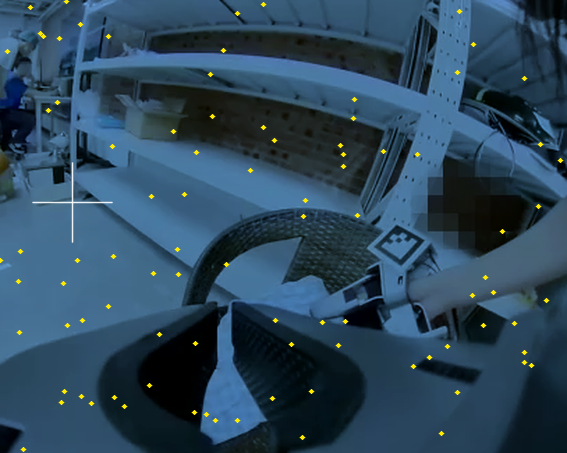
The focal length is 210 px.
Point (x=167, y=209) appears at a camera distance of 119 cm.
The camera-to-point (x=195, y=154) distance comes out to 97 cm.
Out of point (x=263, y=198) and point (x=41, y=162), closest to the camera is point (x=263, y=198).
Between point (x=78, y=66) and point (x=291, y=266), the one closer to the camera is point (x=291, y=266).
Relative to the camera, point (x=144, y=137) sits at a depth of 88 cm.
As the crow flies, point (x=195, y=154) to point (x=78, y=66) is 115 cm.
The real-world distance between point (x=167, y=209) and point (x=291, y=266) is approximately 99 cm.
